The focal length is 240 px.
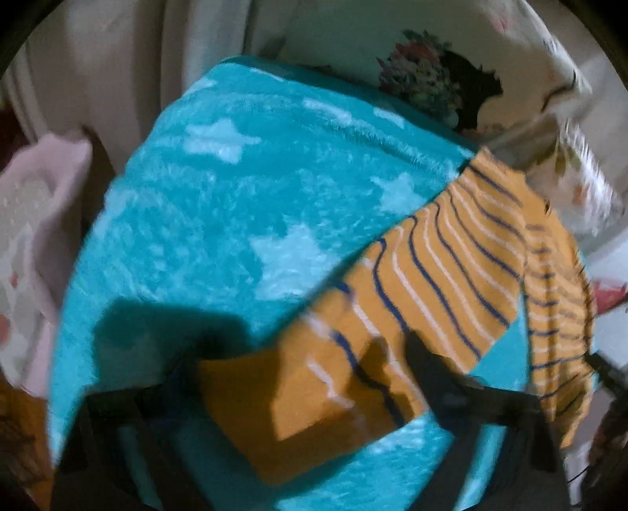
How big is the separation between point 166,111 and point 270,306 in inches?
7.57

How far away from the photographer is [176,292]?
0.117 meters

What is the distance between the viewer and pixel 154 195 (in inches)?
5.15

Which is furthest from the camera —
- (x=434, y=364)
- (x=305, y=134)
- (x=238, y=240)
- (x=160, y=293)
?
(x=305, y=134)

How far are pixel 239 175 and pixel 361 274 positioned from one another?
10.5cm

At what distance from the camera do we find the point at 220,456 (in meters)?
0.088

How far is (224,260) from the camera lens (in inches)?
5.16

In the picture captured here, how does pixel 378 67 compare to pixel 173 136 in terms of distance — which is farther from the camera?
pixel 378 67

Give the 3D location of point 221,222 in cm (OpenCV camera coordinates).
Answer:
(-5.4, -2.4, 13.9)

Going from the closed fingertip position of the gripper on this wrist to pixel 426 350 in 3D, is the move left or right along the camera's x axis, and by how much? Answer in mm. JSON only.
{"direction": "right", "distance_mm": 50}

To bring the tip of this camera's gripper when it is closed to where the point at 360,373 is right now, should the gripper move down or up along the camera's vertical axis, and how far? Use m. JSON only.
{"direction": "down", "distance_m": 0.024}

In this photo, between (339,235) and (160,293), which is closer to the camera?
(160,293)

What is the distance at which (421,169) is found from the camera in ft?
0.712

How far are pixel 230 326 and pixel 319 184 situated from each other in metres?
0.115

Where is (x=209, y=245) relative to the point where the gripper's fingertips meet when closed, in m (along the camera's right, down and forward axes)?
(-0.059, -0.044, 0.001)

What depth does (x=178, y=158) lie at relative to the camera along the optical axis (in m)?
0.143

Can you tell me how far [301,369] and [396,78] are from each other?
32.1 centimetres

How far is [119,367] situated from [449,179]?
0.326 meters

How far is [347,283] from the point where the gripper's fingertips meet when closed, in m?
0.031

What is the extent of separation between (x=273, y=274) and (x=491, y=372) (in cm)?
20.0

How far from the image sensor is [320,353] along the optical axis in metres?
0.119

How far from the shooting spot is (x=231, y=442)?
9.1 centimetres

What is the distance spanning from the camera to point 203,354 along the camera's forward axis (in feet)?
0.356

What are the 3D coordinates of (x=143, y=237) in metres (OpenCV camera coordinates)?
(-0.101, -0.015, 0.121)

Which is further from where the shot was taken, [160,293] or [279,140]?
[279,140]

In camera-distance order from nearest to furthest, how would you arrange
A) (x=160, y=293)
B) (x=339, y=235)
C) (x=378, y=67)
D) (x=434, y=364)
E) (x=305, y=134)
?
(x=434, y=364), (x=160, y=293), (x=339, y=235), (x=305, y=134), (x=378, y=67)

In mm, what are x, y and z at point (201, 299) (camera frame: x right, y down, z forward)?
(-59, 20, 119)
